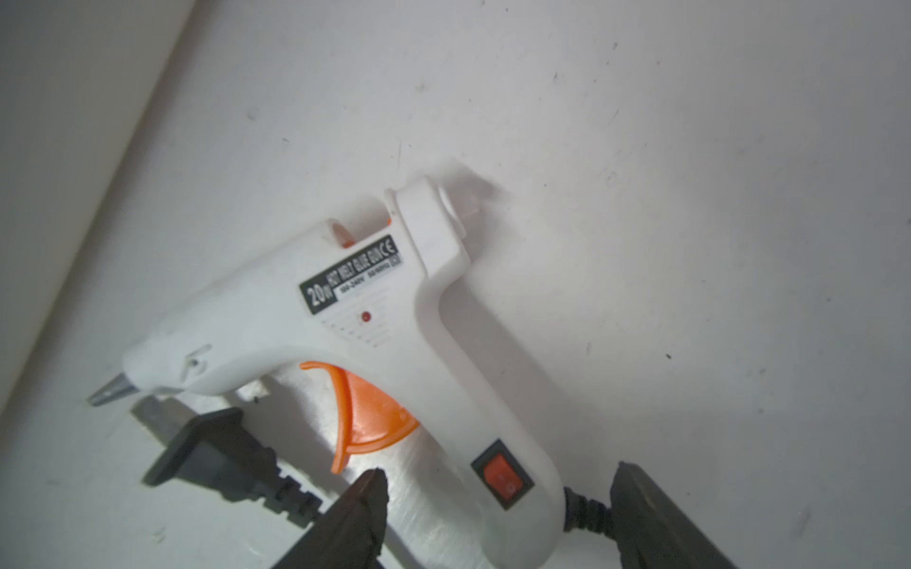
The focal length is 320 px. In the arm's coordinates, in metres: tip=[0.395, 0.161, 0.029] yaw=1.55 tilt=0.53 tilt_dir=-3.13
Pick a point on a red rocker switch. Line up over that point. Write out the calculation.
Red rocker switch: at (504, 475)
Going straight down, the gripper lands at: (480, 475)
Error right in the image ≈ 0.006 m
Error up in the image ≈ 0.002 m
Image right, in the arm's axes = (cos(yaw), sin(yaw)) = (cos(1.55), sin(1.55)) = (0.021, 1.000)
Image up, in the arm's axes = (-sin(yaw), cos(yaw)) = (-1.000, 0.021)
Move = error right × image right + error up × image up = 0.006 × (0.021, 1.000) + 0.002 × (-1.000, 0.021) = (-0.002, 0.006) m
New position = tip + move = (0.395, 0.161) + (-0.002, 0.006) = (0.393, 0.167) m
Distance to move = √((-0.002)² + 0.006²) = 0.006 m
Lined up before the move (within 0.02 m)? 0.006 < 0.02, so yes
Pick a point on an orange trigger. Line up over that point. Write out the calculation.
Orange trigger: at (368, 413)
Going straight down, the gripper lands at: (480, 475)
Error right in the image ≈ -0.038 m
Error up in the image ≈ 0.012 m
Image right, in the arm's axes = (cos(yaw), sin(yaw)) = (cos(1.55), sin(1.55)) = (0.021, 1.000)
Image up, in the arm's axes = (-sin(yaw), cos(yaw)) = (-1.000, 0.021)
Move = error right × image right + error up × image up = -0.038 × (0.021, 1.000) + 0.012 × (-1.000, 0.021) = (-0.013, -0.038) m
New position = tip + move = (0.395, 0.161) + (-0.013, -0.038) = (0.382, 0.123) m
Distance to move = √((-0.013)² + (-0.038)²) = 0.040 m
Lined up before the move (within 0.02 m)? 0.040 ≥ 0.02, so no
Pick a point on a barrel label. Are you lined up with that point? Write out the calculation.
Barrel label: at (349, 276)
Going straight down, the gripper lands at: (480, 475)
Error right in the image ≈ -0.037 m
Error up in the image ≈ 0.054 m
Image right, in the arm's axes = (cos(yaw), sin(yaw)) = (cos(1.55), sin(1.55)) = (0.021, 1.000)
Image up, in the arm's axes = (-sin(yaw), cos(yaw)) = (-1.000, 0.021)
Move = error right × image right + error up × image up = -0.037 × (0.021, 1.000) + 0.054 × (-1.000, 0.021) = (-0.055, -0.036) m
New position = tip + move = (0.395, 0.161) + (-0.055, -0.036) = (0.340, 0.125) m
Distance to move = √((-0.055)² + (-0.036)²) = 0.066 m
Lined up (within 0.02 m)? 0.066 ≥ 0.02, so no
